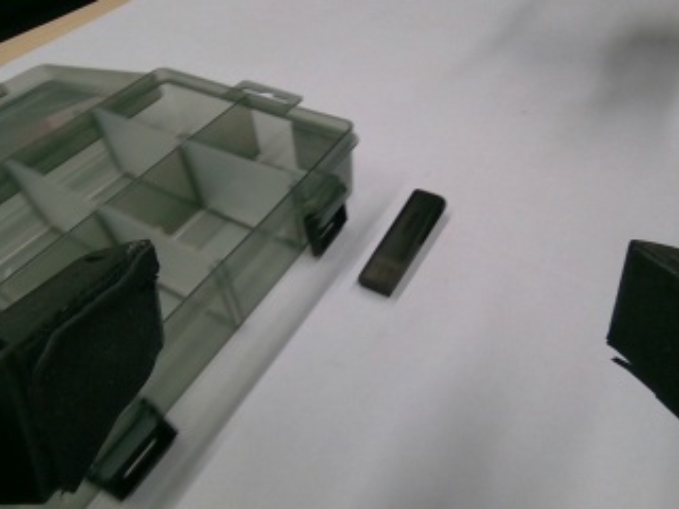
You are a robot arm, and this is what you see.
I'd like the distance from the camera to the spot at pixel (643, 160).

25.3 centimeters

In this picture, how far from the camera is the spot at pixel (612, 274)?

20.2 centimeters

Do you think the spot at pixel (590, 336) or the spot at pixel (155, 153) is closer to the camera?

The spot at pixel (590, 336)

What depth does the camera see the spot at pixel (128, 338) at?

8.0 centimeters

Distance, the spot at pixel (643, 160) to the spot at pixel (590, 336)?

13.1 centimeters

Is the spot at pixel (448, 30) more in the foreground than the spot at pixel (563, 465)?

No

